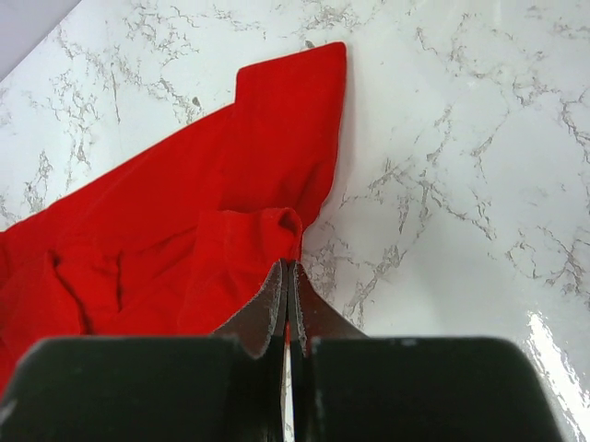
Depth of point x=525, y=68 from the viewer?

22.3cm.

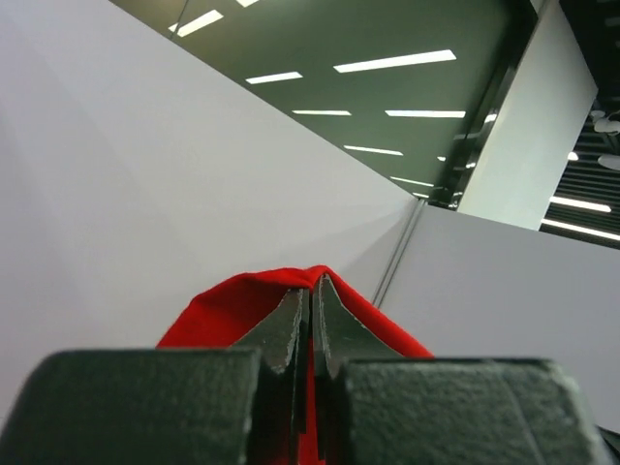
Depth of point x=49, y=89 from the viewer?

62.6cm.

